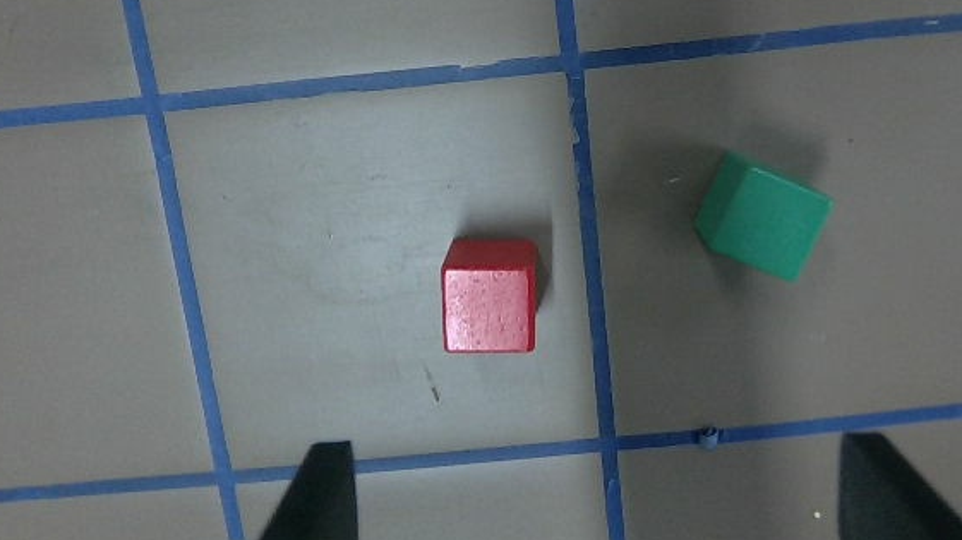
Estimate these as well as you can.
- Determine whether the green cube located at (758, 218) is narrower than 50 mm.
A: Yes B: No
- B: No
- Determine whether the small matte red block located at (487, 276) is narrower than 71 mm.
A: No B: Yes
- B: Yes
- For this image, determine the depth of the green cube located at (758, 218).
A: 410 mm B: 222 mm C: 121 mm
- A: 410 mm
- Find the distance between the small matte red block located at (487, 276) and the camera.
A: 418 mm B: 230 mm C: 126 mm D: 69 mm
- A: 418 mm
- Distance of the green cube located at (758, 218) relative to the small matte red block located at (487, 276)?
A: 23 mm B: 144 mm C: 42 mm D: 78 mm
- B: 144 mm
